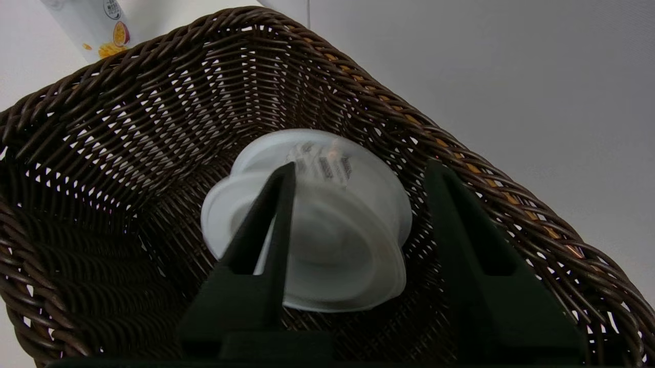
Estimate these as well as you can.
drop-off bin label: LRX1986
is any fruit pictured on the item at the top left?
Yes, there's fruit printed on it near the bottom.
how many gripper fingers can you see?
Two
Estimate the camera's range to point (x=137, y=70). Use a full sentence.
The camera is separated from point (x=137, y=70) by 191 millimetres.
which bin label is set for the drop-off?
The drop-off bin label is LRX1986.
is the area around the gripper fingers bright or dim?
It's dim, with the fingers showing up almost black.
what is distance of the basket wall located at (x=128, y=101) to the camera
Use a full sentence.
The distance between the camera and the basket wall located at (x=128, y=101) comes out to 198 millimetres.
